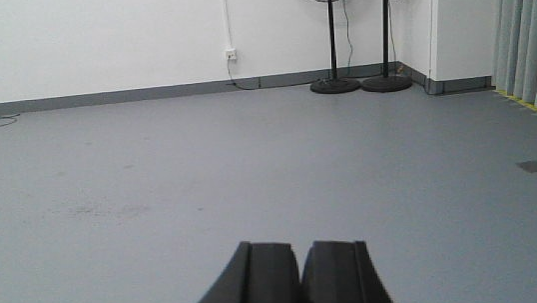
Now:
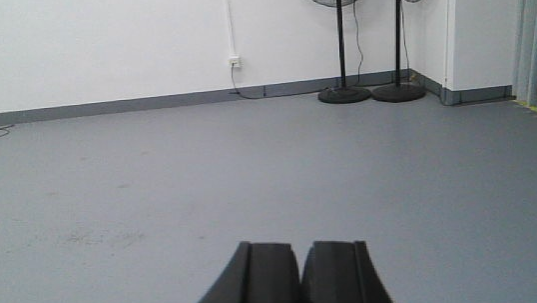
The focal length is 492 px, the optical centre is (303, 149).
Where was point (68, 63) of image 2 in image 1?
[72, 55]
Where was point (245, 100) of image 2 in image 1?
[241, 91]
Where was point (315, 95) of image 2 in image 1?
[308, 86]
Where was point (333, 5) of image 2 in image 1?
[325, 0]
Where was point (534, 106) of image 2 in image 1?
[511, 95]
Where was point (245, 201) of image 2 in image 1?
[239, 179]
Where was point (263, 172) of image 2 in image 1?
[256, 154]
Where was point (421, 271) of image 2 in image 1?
[397, 235]
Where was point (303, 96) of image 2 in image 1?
[296, 87]
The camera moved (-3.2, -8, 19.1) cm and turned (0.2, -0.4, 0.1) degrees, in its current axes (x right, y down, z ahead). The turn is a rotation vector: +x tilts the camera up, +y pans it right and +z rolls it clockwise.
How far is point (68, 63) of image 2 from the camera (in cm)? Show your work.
Same point in image 1: (72, 55)
Lens distortion: small
With the camera's turn undone = (72, 55) rotated by (-0.2, 0.4, -0.1) degrees = (76, 57)
Parallax in x = 76 − 68 = 8 px, too small to triangulate
Depth ≈ 356.2 cm
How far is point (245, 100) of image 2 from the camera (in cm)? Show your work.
Same point in image 1: (241, 91)
Lens distortion: small
With the camera's turn undone = (241, 91) rotated by (-0.2, 0.4, -0.1) degrees = (244, 93)
Parallax in y = 93 − 100 = -7 px, too small to triangulate
Depth ≈ 377.4 cm
